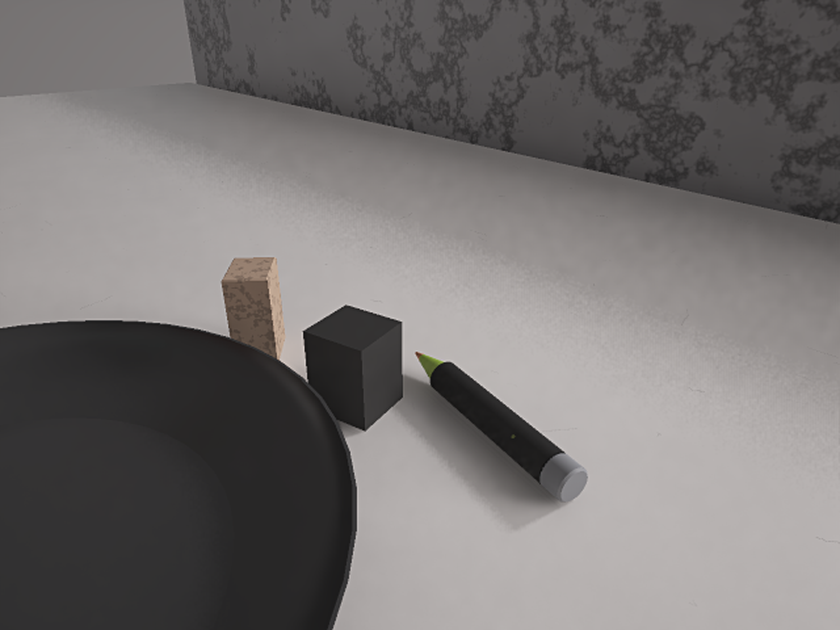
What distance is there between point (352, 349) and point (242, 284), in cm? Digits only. 8.0
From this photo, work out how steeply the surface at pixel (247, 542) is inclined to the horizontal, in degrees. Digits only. 23
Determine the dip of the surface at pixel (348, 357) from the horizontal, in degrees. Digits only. 90
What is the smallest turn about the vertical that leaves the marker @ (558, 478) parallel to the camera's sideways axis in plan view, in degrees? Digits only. 58
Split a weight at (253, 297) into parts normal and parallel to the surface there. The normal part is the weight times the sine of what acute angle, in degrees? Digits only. 0
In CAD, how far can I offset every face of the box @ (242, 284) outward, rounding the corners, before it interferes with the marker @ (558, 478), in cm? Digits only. 7.4
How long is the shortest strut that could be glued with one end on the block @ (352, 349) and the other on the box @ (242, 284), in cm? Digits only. 4.0
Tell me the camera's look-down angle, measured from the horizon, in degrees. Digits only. 28
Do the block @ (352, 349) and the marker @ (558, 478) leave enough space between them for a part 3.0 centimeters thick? no
